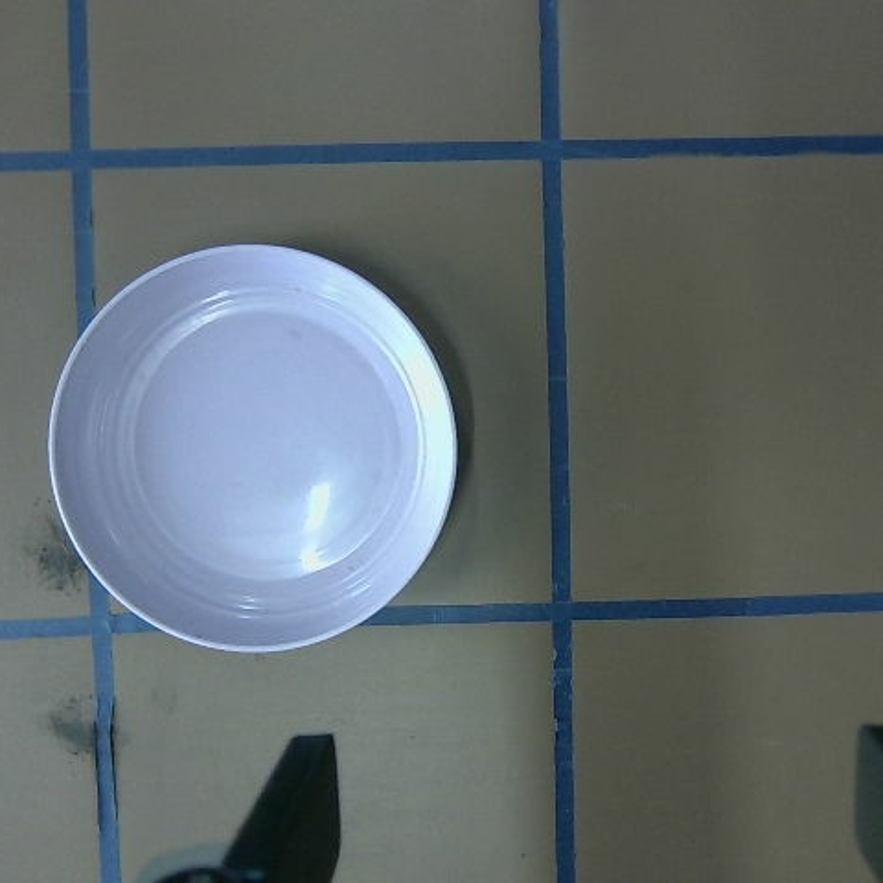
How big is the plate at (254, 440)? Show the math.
Physical size ≈ 19.8 cm
Edge pixels: (252, 245), (252, 650)
Size in the image = 650 - 245 = 405 px
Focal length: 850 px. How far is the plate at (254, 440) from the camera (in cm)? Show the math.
Depth = focal length * physical size / size in the image = 850 * 19.8 / 405 = 41.6 cm
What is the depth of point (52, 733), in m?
0.446
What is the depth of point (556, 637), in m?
0.447
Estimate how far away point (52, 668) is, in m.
0.444
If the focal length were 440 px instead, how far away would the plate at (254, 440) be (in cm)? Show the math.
Depth = focal length * physical size / size in the image = 440 * 19.8 / 405 = 21.5 cm
